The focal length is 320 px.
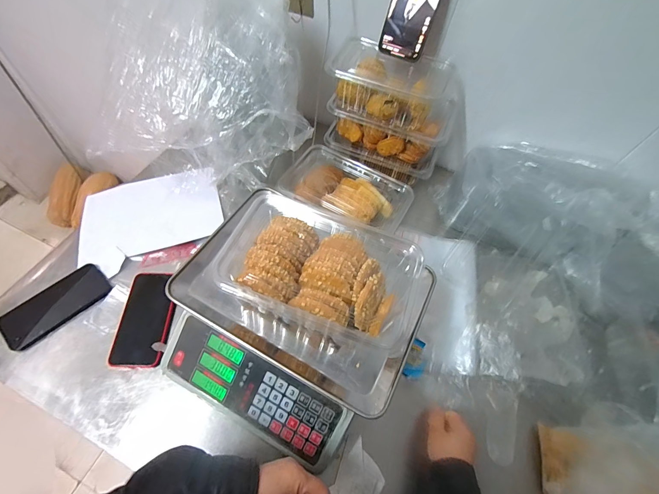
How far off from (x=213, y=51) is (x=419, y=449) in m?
0.63

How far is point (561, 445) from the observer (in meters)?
0.47

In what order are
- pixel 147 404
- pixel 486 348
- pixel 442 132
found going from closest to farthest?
pixel 147 404 < pixel 486 348 < pixel 442 132

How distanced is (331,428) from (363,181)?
17.45 inches

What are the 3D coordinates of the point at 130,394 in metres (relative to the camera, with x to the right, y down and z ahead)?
(-0.304, 0.225, 0.471)

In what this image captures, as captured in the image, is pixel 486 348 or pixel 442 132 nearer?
pixel 486 348

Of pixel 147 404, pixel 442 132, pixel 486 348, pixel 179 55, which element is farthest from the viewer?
pixel 442 132

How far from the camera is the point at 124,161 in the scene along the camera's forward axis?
4.916ft

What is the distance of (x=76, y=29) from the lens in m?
1.38

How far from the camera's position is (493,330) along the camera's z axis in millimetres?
562

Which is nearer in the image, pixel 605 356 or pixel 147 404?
pixel 147 404

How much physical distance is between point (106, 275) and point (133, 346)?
15.9 centimetres

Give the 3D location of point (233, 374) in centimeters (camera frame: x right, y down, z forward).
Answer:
(-13.5, 17.9, 44.0)

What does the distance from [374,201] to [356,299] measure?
290mm

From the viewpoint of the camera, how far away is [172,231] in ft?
2.16

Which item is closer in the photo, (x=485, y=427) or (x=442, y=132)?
(x=485, y=427)

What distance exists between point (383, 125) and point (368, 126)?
0.109 ft

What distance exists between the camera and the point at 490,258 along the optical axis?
65.3 cm

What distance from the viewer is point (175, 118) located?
0.44m

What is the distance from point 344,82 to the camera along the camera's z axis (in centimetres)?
57.1

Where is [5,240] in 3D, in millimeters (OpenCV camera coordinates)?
(-1512, -30, 1436)

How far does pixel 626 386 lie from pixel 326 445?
0.49 metres

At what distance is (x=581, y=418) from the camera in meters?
0.52
